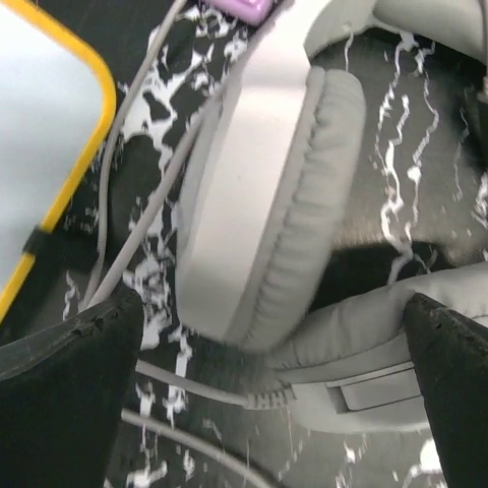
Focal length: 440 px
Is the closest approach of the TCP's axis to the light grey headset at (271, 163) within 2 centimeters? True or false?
false
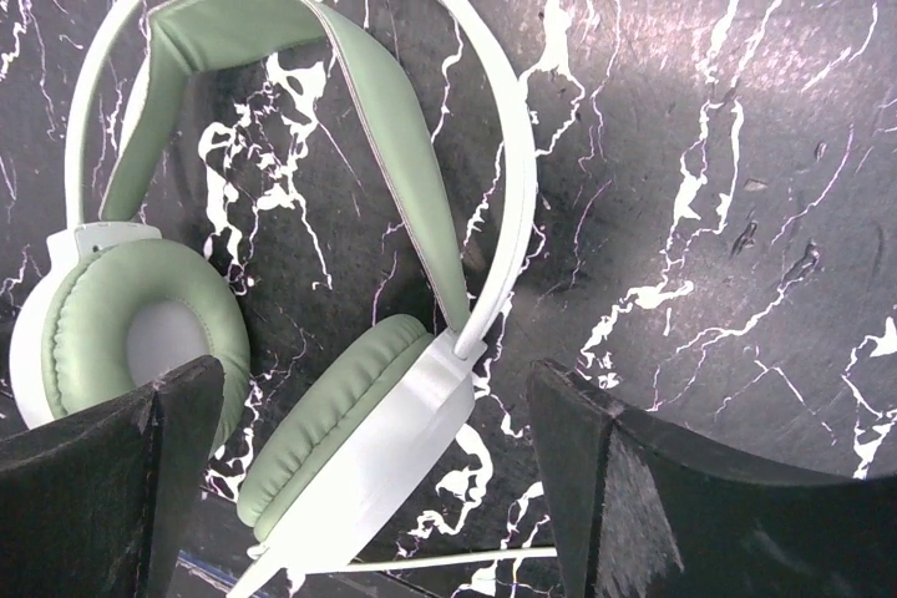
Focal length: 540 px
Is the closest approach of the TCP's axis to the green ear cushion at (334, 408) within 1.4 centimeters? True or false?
false
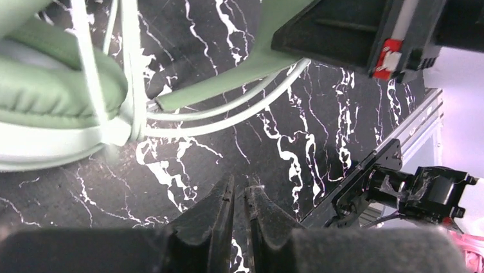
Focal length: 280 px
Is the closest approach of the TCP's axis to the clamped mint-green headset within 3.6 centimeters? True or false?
false
